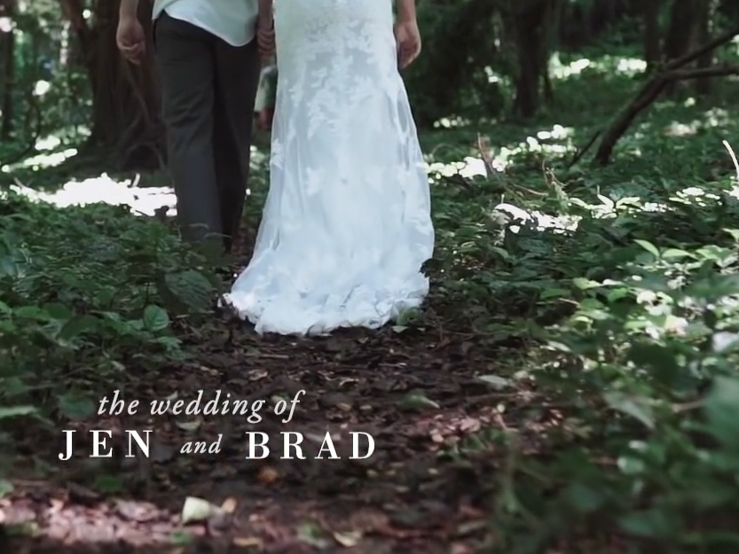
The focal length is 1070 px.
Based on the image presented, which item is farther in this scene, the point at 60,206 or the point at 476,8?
the point at 476,8

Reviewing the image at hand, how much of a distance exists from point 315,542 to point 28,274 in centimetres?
170

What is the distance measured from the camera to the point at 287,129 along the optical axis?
346cm

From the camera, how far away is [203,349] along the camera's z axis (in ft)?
8.77

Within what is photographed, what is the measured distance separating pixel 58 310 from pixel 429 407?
81 cm

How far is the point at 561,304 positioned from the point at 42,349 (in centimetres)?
128

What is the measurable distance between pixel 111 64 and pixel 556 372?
786 centimetres

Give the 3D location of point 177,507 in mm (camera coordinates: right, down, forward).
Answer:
(-308, 374, 1695)

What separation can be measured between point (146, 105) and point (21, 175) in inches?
47.6

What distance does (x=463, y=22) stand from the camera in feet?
36.7

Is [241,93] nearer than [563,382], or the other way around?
[563,382]

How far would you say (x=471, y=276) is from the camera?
10.5 feet

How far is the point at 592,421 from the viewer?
1.77m

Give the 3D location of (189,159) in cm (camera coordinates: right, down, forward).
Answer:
(-62, -41, 366)

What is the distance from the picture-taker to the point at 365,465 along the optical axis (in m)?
1.91

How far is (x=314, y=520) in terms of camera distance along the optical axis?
1.65 meters

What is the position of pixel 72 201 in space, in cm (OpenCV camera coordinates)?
(-165, -43, 581)

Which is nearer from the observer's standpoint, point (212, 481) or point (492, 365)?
point (212, 481)

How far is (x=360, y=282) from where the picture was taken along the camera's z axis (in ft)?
10.3

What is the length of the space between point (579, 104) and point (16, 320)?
11683mm

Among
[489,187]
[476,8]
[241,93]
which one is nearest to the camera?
[241,93]

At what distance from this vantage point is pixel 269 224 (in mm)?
3391

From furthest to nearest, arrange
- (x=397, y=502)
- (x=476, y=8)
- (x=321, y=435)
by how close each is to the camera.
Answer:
(x=476, y=8) → (x=321, y=435) → (x=397, y=502)
